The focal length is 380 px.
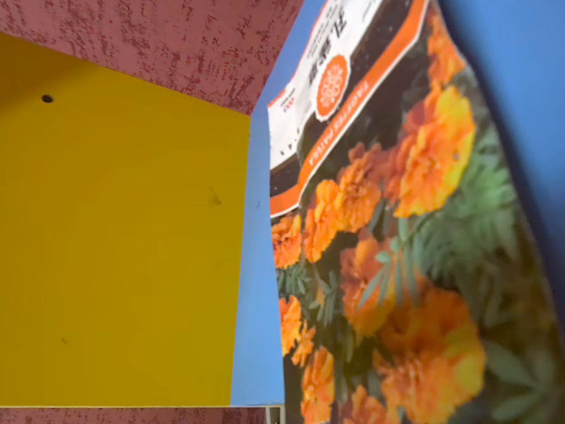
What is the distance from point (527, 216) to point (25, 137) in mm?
265

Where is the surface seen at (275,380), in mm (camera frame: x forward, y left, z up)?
(166, 2, -70)

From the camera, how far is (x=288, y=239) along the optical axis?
0.17 metres

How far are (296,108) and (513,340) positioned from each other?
5.87 inches

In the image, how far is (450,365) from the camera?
70mm

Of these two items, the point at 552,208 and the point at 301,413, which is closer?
the point at 552,208

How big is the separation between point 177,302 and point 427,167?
187 millimetres

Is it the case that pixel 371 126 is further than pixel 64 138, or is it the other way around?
pixel 64 138

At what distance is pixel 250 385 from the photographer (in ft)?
0.65

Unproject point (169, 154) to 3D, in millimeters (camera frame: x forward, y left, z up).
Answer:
(274, 74, 35)

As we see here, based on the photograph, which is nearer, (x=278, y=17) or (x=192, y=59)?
(x=278, y=17)

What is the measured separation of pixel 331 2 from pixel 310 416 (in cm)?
15.2

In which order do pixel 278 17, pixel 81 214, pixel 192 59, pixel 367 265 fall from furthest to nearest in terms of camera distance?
pixel 192 59, pixel 278 17, pixel 81 214, pixel 367 265

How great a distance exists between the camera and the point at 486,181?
0.07 meters

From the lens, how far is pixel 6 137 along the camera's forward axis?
24.0 centimetres

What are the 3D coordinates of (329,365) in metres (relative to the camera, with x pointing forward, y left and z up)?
(0.114, -0.015, -0.045)

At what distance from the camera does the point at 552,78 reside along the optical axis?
0.216ft

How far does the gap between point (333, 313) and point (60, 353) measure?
161 mm

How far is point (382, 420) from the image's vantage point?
0.281 ft

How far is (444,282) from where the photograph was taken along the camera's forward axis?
2.98 inches

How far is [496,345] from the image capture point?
0.06 m

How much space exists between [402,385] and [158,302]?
18.2 centimetres

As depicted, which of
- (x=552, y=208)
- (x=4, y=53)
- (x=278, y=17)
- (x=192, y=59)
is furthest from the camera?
(x=192, y=59)
